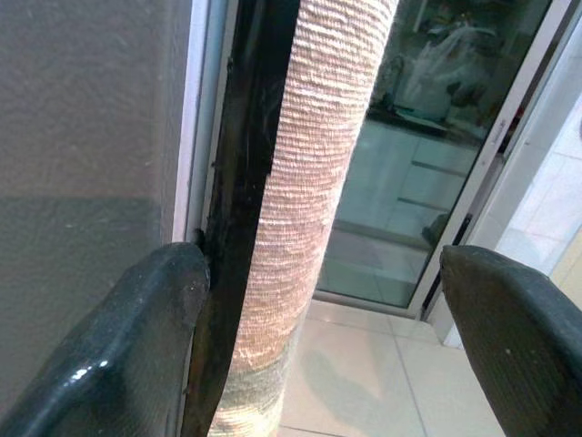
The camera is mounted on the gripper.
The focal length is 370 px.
Input: i need the depth for the spot at 245,181
Report lengths in mm. Tell me briefly.
Output: The depth of the spot at 245,181 is 86 millimeters.
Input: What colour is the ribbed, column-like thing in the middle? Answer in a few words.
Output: Beige
Input: Given the point at 20,319 and the point at 195,223, return the one farther from the camera. Answer in a sentence.
Output: Of the point at 20,319 and the point at 195,223, the camera is farther from the point at 20,319.
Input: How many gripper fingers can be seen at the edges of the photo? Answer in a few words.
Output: Two fingers
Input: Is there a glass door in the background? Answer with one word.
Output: Yes
Input: What's the camera depth reading for the point at 272,137? Report lengths in mm. Answer in a sentence.
Output: The camera is separated from the point at 272,137 by 81 millimeters.
